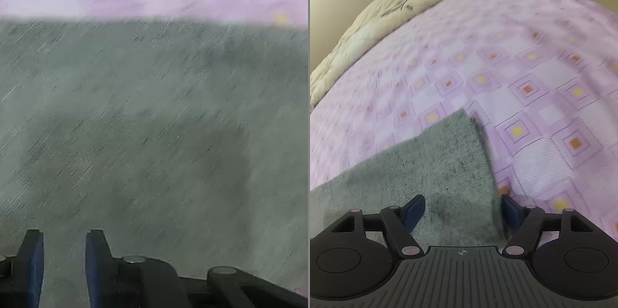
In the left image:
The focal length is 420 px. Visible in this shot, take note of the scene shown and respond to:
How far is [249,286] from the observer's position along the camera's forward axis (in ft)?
0.30

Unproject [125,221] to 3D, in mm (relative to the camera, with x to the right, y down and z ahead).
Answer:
(-11, 26, 160)

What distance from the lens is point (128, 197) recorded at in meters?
0.16

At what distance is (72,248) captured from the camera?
0.489ft

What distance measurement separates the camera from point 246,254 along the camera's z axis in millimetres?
177

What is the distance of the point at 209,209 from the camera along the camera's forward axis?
0.17 metres

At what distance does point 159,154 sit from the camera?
0.549 ft

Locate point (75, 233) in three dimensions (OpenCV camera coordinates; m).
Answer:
(-0.028, 0.030, 0.151)

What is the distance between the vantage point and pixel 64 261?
14.7 cm

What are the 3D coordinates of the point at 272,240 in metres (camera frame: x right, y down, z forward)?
(0.055, 0.038, 0.181)

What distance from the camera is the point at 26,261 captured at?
103 mm

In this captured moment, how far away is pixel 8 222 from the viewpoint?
0.14 meters
